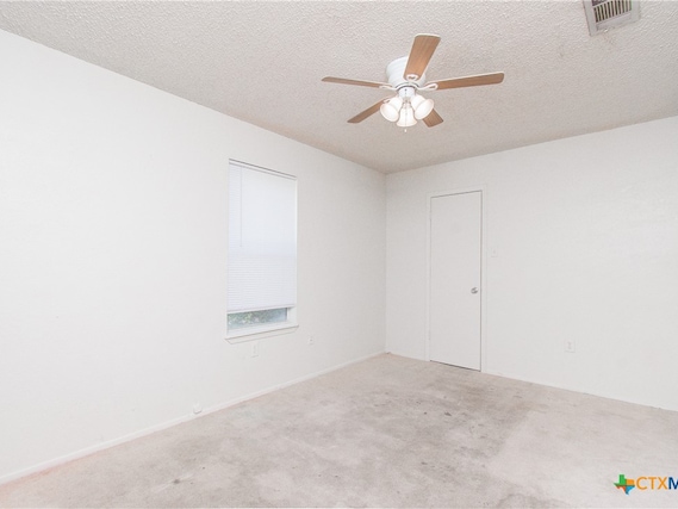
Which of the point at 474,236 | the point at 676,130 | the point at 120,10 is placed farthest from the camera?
the point at 474,236

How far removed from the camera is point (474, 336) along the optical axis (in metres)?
4.30

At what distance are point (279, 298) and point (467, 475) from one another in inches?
87.5

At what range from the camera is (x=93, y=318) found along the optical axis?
2.35 meters

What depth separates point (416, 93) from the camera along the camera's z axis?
7.11 ft

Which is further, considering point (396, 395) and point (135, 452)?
point (396, 395)

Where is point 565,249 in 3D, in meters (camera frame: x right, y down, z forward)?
(2.34, -0.05, 3.71)

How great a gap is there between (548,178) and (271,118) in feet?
9.67

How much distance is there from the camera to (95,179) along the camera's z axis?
238cm

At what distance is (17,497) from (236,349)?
1.61 m

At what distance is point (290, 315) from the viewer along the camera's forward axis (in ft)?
12.5

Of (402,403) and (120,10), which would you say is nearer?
(120,10)

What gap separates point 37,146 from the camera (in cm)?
214

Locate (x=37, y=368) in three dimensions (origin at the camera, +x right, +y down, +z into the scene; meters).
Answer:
(-1.82, 0.69, 2.13)

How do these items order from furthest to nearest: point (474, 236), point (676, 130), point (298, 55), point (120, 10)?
1. point (474, 236)
2. point (676, 130)
3. point (298, 55)
4. point (120, 10)

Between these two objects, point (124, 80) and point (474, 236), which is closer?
point (124, 80)

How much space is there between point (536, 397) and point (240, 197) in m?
3.38

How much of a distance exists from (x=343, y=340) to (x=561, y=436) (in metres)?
2.40

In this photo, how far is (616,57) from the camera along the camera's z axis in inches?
88.2

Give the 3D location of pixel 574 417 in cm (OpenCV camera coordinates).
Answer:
(194, 135, 295)

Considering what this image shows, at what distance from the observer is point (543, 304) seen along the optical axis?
3.83m

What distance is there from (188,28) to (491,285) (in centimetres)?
380

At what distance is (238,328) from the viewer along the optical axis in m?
3.34
